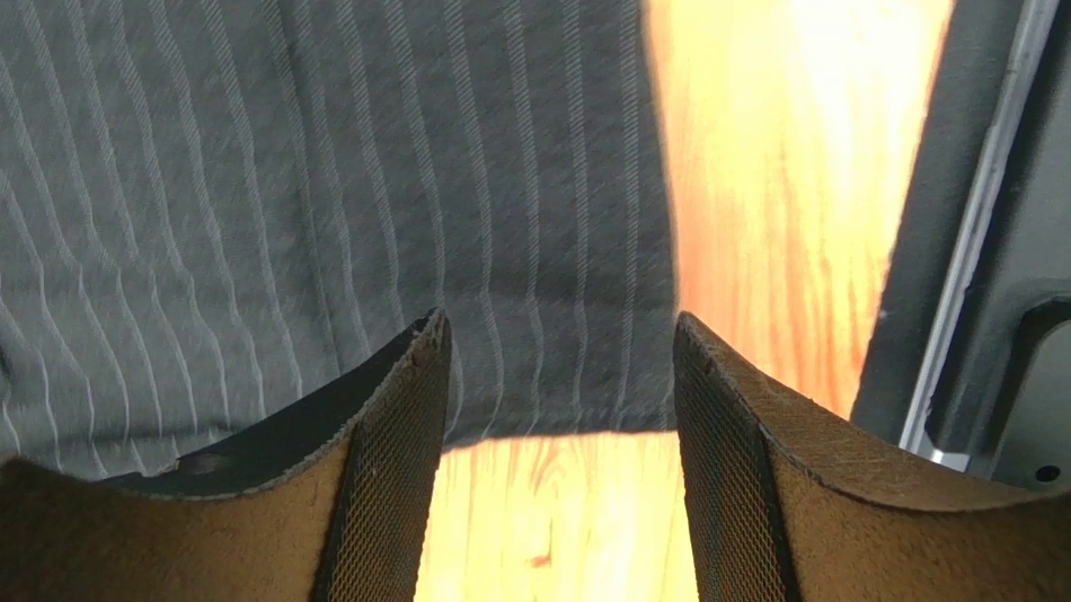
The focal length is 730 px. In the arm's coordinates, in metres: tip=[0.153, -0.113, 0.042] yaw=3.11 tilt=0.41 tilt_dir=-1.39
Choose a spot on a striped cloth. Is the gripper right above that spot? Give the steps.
Striped cloth: at (246, 111)
Spot straight below the gripper: (576, 243)
Gap right in the picture ≈ -0.079 m
Gap up in the picture ≈ 0.033 m
Picture right, in the arm's axes = (cos(yaw), sin(yaw)) = (cos(3.11), sin(3.11)) = (-1.000, 0.032)
Picture up, in the arm's axes = (-sin(yaw), cos(yaw)) = (-0.032, -1.000)
Move = gap right × picture right + gap up × picture up = -0.079 × (-1.000, 0.032) + 0.033 × (-0.032, -1.000) = (0.078, -0.036) m
Goal = tip + move = (0.153, -0.113) + (0.078, -0.036) = (0.231, -0.149) m
Distance to move = √(0.078² + (-0.036)²) = 0.086 m
Lined up (within 0.02 m)? 0.086 ≥ 0.02, so no
